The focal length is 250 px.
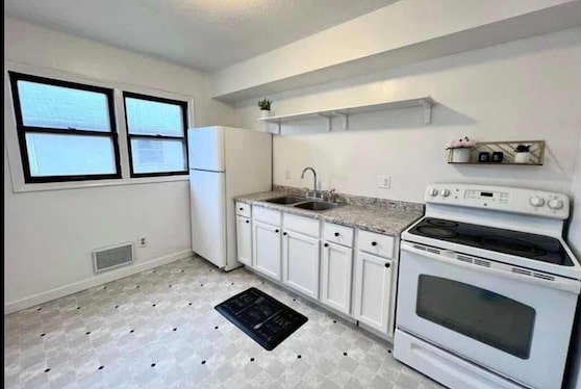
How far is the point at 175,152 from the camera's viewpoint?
119 inches

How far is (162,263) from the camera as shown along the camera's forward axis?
2899 mm

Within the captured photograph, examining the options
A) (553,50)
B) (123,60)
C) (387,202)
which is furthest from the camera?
(123,60)

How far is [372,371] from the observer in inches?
57.6

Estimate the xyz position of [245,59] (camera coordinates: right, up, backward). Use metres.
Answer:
(-0.47, 1.43, -2.67)

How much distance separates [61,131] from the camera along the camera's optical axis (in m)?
2.26

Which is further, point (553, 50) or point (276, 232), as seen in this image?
point (276, 232)

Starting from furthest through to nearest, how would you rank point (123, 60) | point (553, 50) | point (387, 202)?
1. point (123, 60)
2. point (387, 202)
3. point (553, 50)

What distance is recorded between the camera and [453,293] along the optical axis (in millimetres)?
1310

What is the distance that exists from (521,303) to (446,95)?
4.59ft

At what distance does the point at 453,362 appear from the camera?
1.31m

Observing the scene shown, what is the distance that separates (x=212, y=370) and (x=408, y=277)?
51.2 inches

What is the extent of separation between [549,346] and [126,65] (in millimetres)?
3712

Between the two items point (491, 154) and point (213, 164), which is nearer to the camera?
point (491, 154)

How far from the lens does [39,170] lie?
7.21 feet

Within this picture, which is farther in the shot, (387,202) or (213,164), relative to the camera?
(213,164)

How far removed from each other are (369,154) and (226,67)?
1.94m

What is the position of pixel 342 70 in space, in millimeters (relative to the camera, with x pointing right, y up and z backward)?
(444, 1058, -2102)

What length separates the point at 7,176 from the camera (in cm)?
203

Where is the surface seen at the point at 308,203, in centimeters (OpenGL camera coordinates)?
(19, -9, -253)

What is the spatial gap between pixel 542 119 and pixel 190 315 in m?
2.79

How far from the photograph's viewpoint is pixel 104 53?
7.86ft

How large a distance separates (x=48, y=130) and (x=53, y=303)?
1479 millimetres
